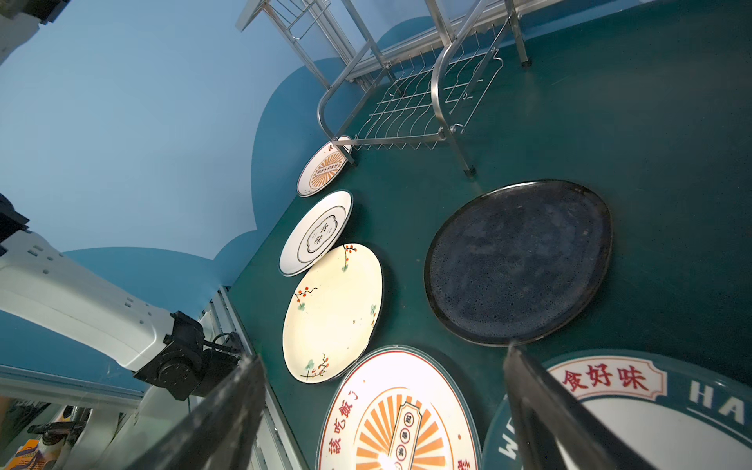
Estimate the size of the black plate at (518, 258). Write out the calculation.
Physical size ≈ 17.0 cm
Edge pixels: (508, 186), (530, 341)
Size in pixels = √((530 - 508)² + (341 - 186)²) = 157 px
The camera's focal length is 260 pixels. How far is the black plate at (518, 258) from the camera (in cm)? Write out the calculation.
Depth = focal length · physical size / size in pixels = 260 · 17.0 / 157 = 28.2 cm
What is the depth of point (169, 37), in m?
0.573
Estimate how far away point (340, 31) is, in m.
0.780
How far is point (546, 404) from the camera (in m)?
0.072
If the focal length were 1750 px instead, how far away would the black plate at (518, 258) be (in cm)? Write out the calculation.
Depth = focal length · physical size / size in pixels = 1750 · 17.0 / 157 = 189.5 cm
